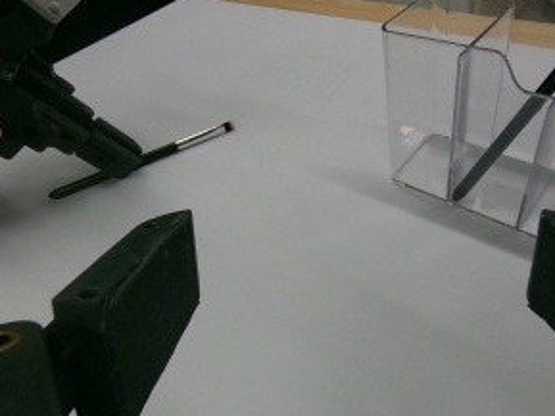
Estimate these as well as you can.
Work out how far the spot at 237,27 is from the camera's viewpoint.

504 mm.

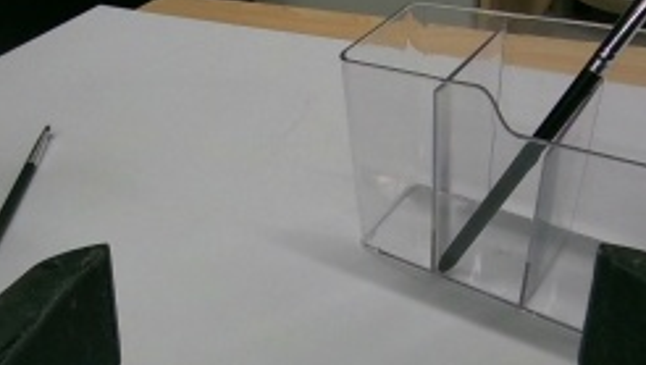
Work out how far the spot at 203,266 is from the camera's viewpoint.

289 mm.

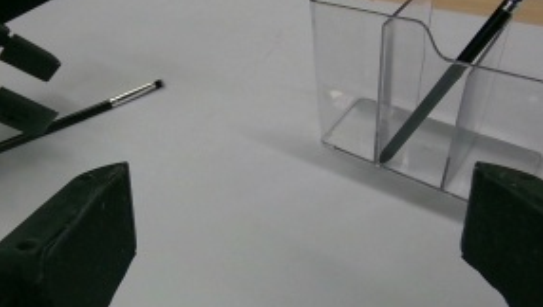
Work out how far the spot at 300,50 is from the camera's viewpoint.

368 mm.

